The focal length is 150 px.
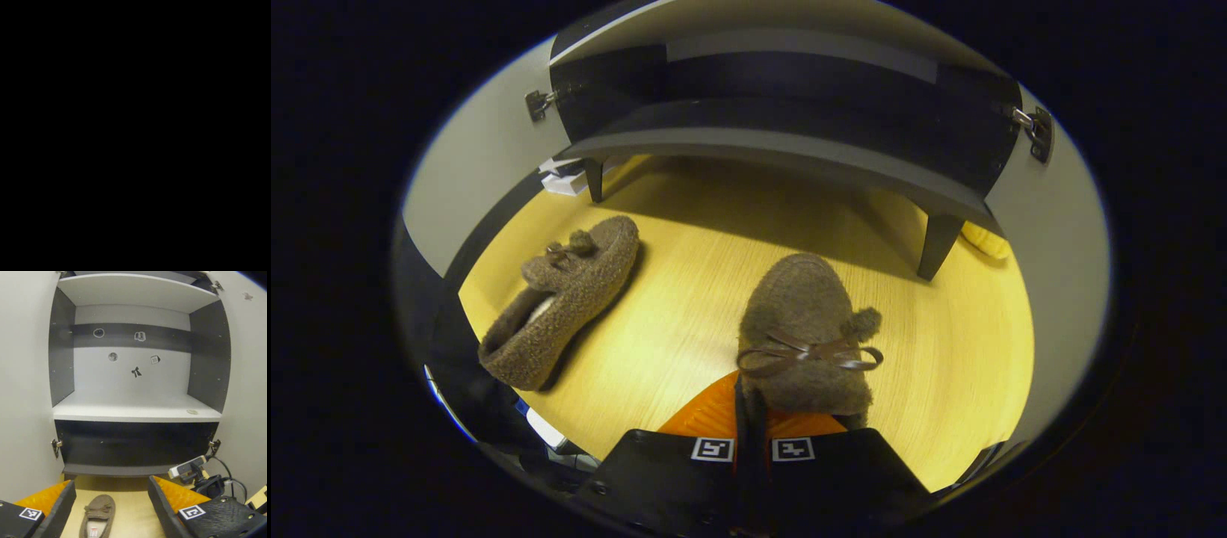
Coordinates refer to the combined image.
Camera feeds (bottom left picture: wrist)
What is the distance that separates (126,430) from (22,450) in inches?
19.39

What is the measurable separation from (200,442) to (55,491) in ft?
1.677

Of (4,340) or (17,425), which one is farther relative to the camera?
(17,425)

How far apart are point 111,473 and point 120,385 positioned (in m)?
0.392

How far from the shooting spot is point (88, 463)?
1.361 ft

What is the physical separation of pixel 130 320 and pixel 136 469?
640mm

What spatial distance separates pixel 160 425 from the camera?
0.669 meters

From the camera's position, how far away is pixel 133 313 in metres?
0.505

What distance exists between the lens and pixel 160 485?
11.8 cm

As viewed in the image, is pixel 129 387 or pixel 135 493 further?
pixel 129 387

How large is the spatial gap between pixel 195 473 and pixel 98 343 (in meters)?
0.599

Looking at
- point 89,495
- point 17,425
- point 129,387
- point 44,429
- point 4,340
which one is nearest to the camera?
point 4,340

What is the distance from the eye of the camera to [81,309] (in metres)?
0.466

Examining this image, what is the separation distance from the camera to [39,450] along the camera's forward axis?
24.5 cm

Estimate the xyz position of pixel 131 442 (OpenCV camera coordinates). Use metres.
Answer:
(-0.005, 0.172, 0.558)

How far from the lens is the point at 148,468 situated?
16.47 inches

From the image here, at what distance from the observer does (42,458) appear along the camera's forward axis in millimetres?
257

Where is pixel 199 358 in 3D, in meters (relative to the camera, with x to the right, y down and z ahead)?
(0.282, -0.214, 0.527)

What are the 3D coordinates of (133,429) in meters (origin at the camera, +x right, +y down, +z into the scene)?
(0.003, 0.133, 0.656)

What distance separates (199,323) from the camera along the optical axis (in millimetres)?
480

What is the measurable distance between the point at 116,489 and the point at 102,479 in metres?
0.076

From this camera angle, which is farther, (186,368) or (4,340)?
(186,368)

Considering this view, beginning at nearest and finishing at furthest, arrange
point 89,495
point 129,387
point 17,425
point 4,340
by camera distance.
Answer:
1. point 4,340
2. point 17,425
3. point 89,495
4. point 129,387
